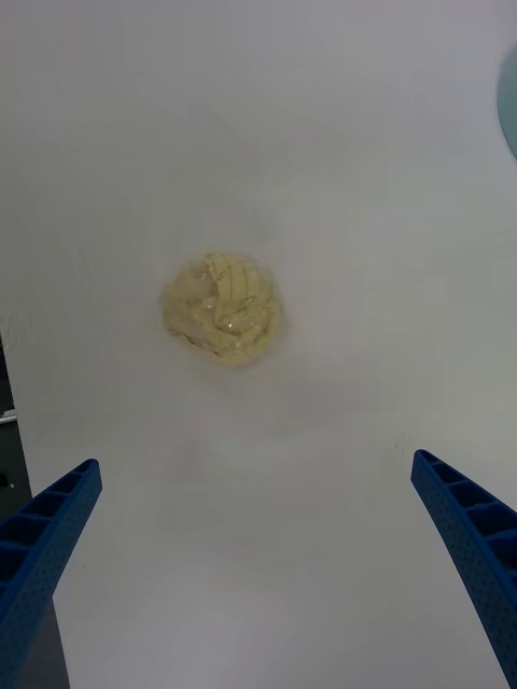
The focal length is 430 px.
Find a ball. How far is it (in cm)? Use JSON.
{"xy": [223, 307], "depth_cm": 21.8}
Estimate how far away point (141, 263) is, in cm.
27.1
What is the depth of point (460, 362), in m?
0.289
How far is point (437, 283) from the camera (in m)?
0.291
